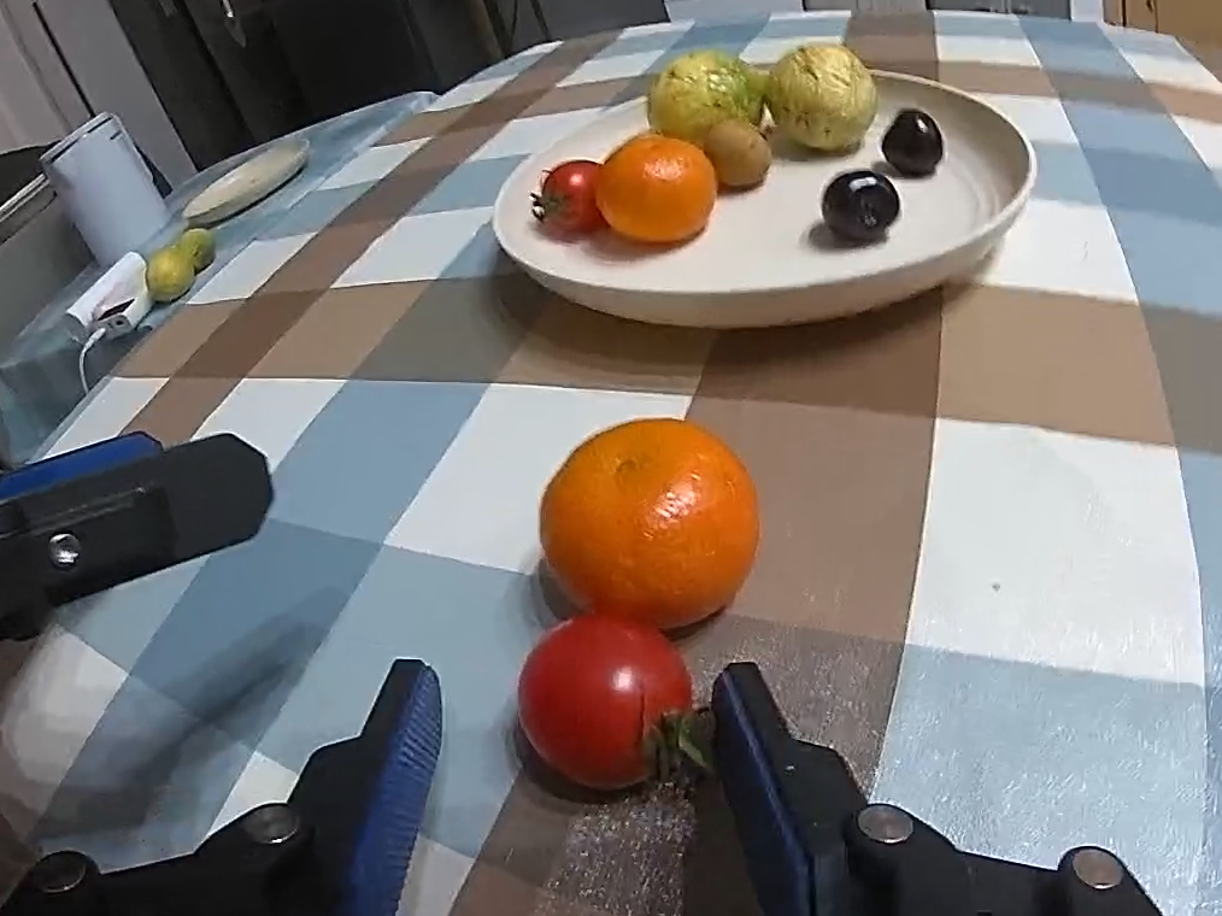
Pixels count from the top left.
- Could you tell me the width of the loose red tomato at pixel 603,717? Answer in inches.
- 1.0 inches
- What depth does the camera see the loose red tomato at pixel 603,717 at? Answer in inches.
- 4.5 inches
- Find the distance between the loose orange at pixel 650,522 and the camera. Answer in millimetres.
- 129 millimetres
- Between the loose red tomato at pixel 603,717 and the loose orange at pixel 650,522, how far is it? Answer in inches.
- 1.4 inches
